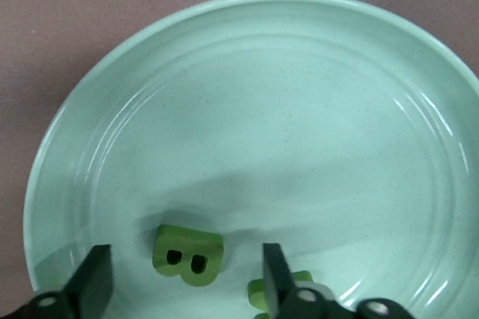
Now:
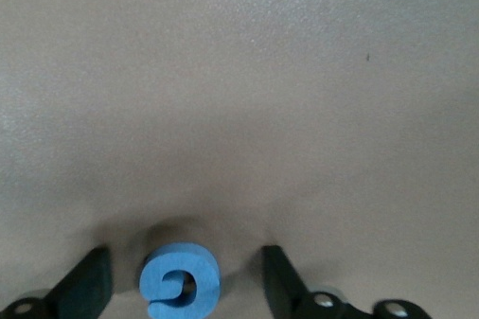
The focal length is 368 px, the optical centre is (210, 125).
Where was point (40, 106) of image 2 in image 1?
out of view
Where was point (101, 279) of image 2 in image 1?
on the gripper
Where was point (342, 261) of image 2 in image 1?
out of view
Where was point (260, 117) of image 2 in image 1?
out of view
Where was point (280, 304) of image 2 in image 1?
on the gripper
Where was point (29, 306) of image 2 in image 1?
on the gripper
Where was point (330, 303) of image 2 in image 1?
on the gripper
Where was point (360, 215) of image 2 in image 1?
out of view
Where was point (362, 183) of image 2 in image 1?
out of view
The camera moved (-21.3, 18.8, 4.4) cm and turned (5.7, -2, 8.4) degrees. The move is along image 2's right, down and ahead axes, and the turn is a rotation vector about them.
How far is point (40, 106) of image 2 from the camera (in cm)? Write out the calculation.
In image 1: out of view, so can't triangulate
Depth by eye: about 13.9 cm
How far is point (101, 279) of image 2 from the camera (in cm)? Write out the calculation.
In image 1: it moves with the camera, so can't triangulate
Depth by eye: about 14.6 cm
